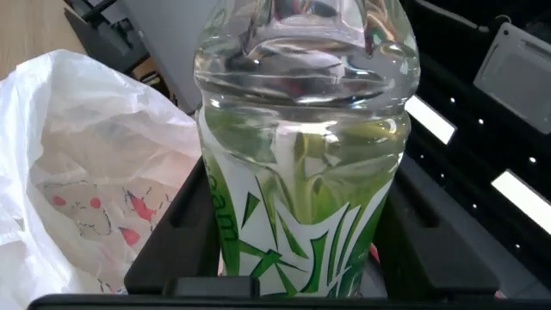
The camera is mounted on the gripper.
- Estimate, in the real 3D scene, the distance from the surface at column 34, row 236 to the surface at column 64, row 264. Round it.
- 1 inch
- depth check: the surface at column 83, row 148 beyond the surface at column 64, row 264? True or false?
- true
- Checking: how far is the surface at column 27, row 252 from my camera right now? Round it.
- 6 inches
